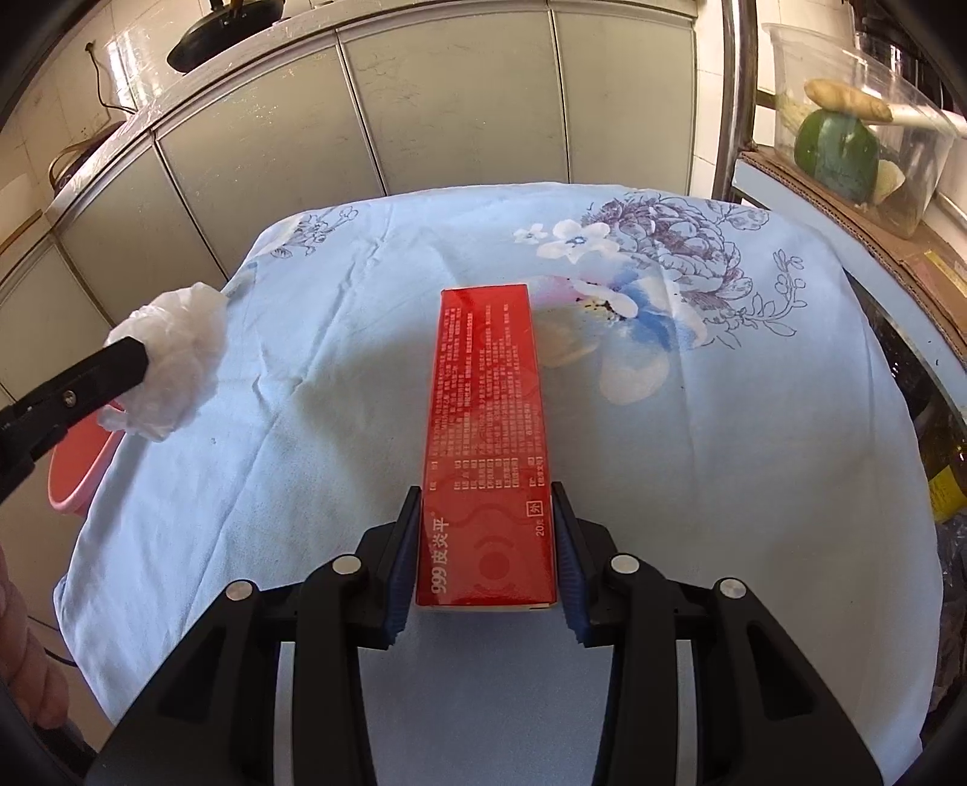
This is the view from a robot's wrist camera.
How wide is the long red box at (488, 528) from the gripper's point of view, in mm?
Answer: 39
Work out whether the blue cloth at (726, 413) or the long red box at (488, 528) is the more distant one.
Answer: blue cloth
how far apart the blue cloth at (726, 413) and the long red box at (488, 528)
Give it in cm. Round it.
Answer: 11
